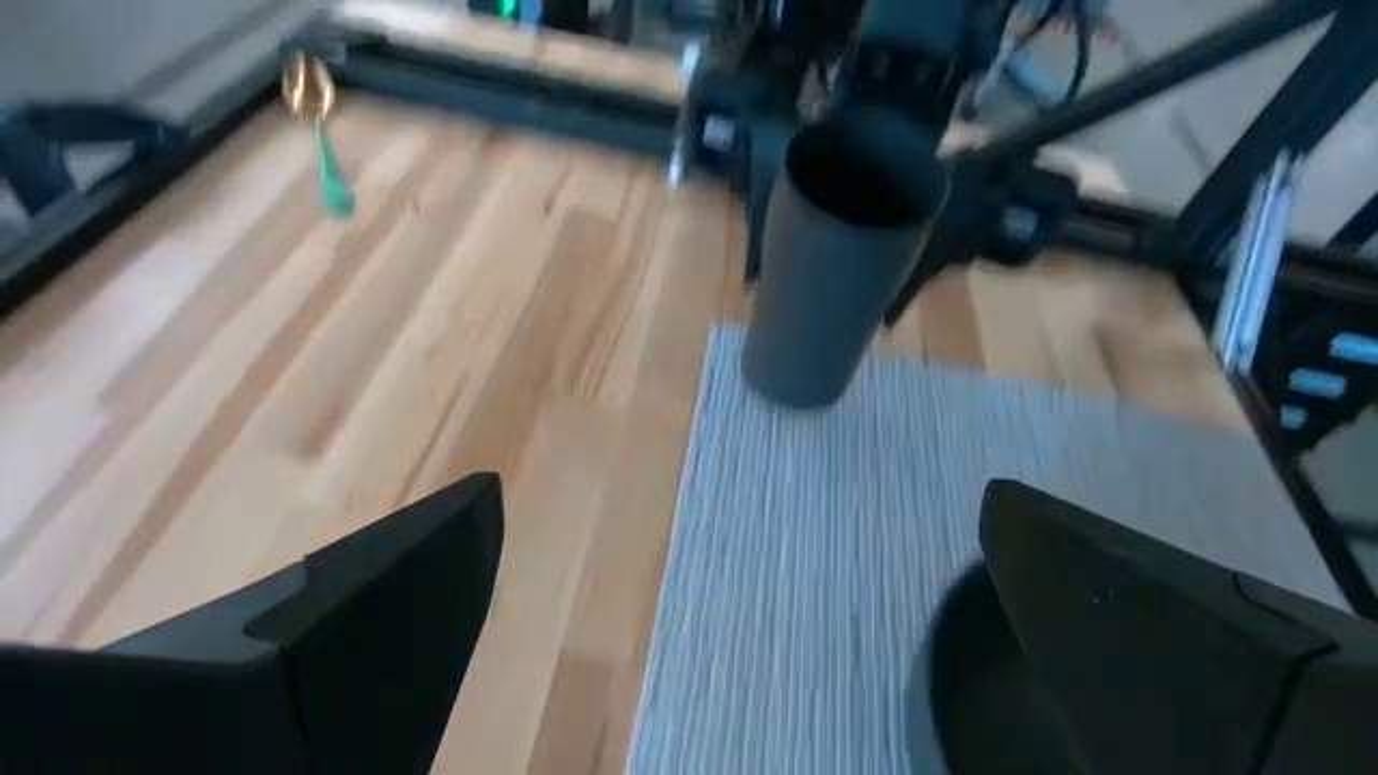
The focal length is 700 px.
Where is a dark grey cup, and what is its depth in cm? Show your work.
Pixel: (858, 192)
Endpoints: (784, 402), (887, 112)
Apparent size = √((887 - 784)² + (402 - 112)²) = 308 px
Physical size ≈ 15.7 cm
Depth = focal length × physical size / apparent size = 700 × 15.7 / 308 = 35.7 cm
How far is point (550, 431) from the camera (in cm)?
36.7
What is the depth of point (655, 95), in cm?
60.4
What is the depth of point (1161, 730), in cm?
7.3
